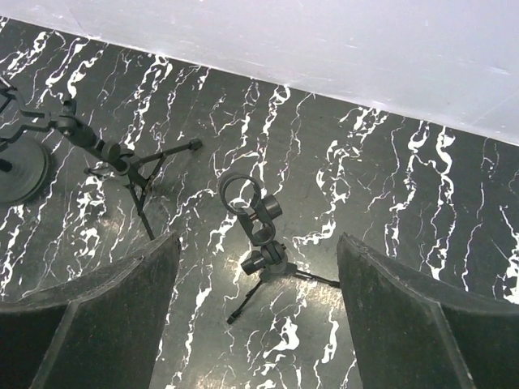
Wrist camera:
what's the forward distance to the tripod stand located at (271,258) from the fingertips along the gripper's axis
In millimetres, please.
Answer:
40 mm.
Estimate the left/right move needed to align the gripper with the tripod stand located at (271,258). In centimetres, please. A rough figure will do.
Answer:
Right by 1 cm.
